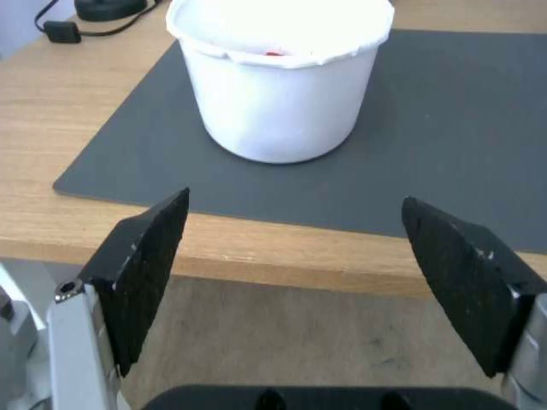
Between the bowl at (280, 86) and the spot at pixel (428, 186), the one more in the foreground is the bowl at (280, 86).
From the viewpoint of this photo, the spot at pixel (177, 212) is 0.116 m away.
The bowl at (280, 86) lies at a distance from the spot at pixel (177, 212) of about 0.144 m.
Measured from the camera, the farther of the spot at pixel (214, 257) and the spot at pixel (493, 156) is the spot at pixel (493, 156).
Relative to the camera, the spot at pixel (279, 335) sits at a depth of 0.993 m.
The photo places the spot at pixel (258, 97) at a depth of 0.237 m.
